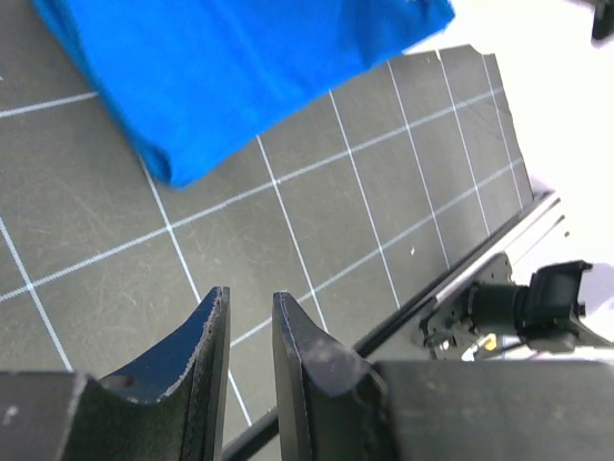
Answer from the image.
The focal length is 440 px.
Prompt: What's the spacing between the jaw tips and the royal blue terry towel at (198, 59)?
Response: 25 centimetres

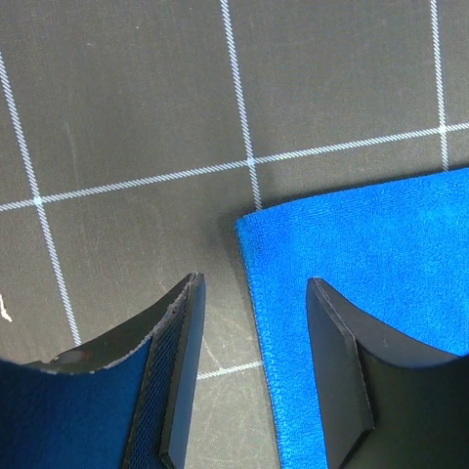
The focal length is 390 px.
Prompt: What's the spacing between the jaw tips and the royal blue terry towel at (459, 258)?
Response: 13 centimetres

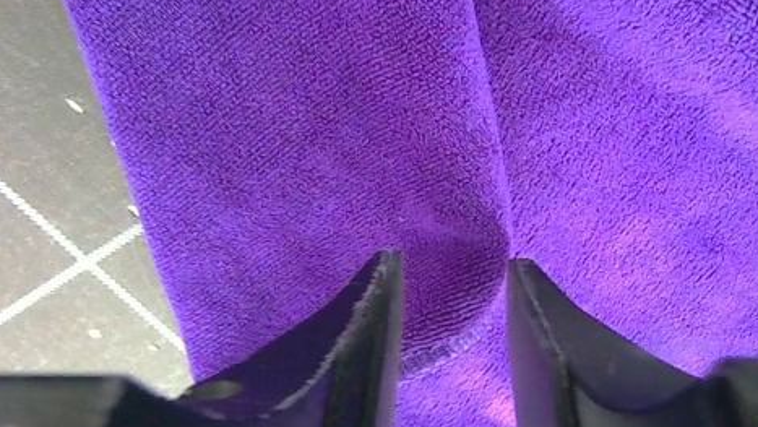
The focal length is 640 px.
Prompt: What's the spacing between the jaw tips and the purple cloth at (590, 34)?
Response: 6 centimetres

